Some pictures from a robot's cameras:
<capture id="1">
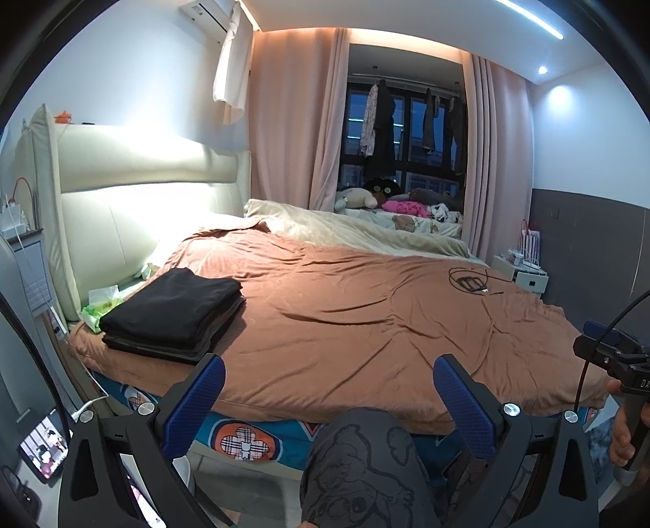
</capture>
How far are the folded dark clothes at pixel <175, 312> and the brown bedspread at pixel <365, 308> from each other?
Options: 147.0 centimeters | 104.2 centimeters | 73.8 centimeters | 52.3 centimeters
52.3 centimeters
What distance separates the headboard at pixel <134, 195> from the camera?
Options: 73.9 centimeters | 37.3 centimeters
73.9 centimeters
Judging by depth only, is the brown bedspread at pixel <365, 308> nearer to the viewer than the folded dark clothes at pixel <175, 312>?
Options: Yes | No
No
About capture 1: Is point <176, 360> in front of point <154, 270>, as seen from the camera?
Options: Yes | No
Yes
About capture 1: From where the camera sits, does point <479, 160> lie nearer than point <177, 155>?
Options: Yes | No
No
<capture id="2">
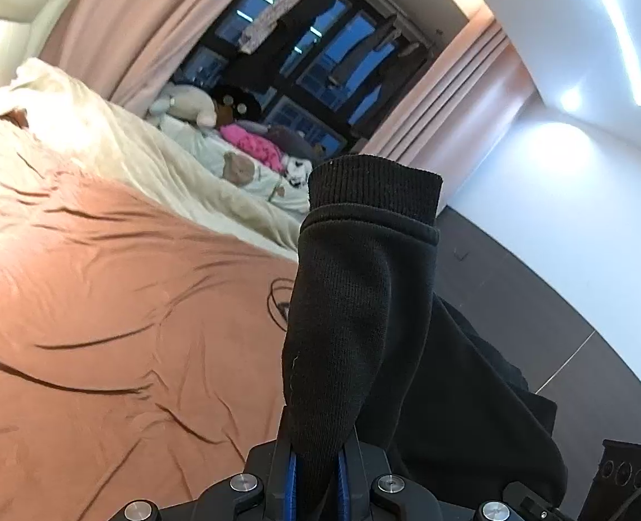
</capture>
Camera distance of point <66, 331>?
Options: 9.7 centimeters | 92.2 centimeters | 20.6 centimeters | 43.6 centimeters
43.6 centimeters
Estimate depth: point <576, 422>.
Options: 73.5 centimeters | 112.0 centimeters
112.0 centimeters
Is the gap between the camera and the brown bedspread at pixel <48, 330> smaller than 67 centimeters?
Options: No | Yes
Yes
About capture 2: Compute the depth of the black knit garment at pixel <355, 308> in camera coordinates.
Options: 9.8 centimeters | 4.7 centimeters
9.8 centimeters
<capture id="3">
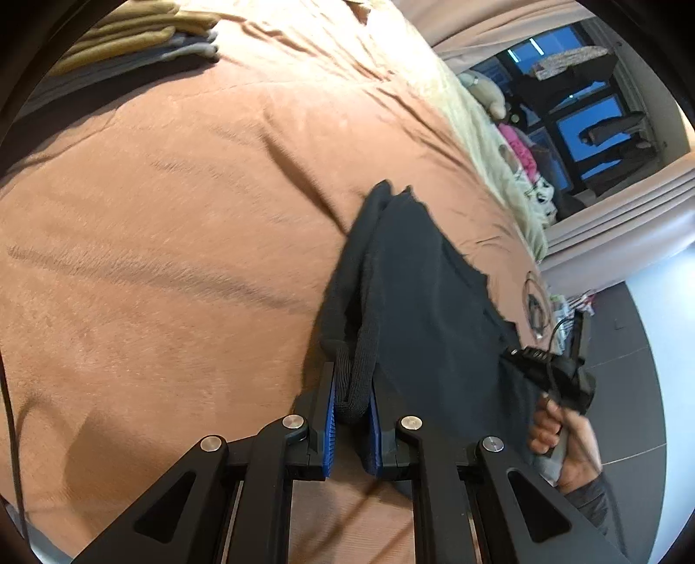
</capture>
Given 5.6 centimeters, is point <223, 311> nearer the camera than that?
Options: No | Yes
No
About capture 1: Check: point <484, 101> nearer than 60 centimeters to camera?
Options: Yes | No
No
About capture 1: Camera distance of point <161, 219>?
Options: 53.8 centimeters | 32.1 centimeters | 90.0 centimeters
90.0 centimeters
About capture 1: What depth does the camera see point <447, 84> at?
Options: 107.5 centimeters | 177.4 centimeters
177.4 centimeters
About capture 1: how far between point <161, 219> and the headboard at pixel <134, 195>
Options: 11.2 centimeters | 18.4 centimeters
18.4 centimeters
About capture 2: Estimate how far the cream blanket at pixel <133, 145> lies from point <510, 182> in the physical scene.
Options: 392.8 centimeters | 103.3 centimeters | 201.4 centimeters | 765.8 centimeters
201.4 centimeters
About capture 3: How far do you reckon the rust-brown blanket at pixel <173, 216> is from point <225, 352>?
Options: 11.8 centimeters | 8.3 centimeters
8.3 centimeters
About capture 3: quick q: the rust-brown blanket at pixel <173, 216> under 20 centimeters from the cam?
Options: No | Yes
Yes
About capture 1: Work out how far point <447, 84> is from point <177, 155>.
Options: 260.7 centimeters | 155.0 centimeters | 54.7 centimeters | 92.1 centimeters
260.7 centimeters
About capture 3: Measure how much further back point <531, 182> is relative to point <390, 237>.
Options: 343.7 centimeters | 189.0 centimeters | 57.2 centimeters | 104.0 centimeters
104.0 centimeters
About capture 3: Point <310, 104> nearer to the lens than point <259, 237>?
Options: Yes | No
No
